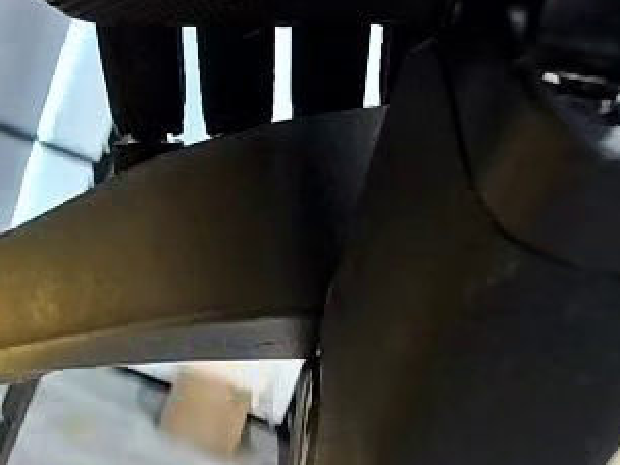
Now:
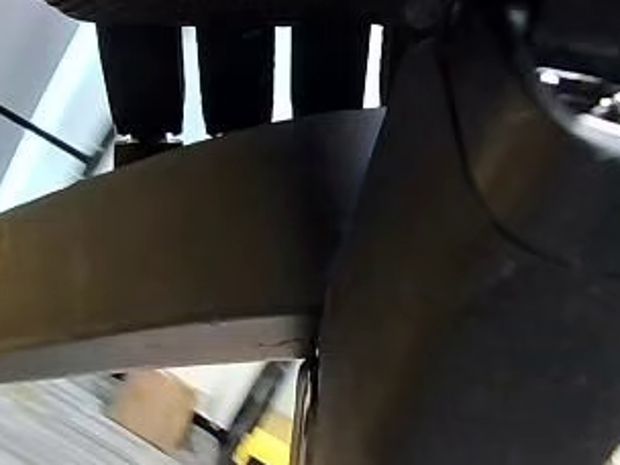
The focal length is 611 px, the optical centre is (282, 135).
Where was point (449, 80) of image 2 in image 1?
on the gripper
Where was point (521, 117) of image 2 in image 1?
on the gripper
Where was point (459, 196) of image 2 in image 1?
on the gripper
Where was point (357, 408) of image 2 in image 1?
on the gripper
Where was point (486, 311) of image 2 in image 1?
on the gripper
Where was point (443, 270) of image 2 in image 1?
on the gripper
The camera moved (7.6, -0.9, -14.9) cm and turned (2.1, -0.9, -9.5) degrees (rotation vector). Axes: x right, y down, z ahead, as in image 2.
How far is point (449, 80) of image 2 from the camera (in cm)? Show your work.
In image 1: it moves with the camera, so can't triangulate
Depth ≈ 7.3 cm
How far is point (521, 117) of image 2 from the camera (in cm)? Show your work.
In image 1: it moves with the camera, so can't triangulate
Depth ≈ 6.5 cm
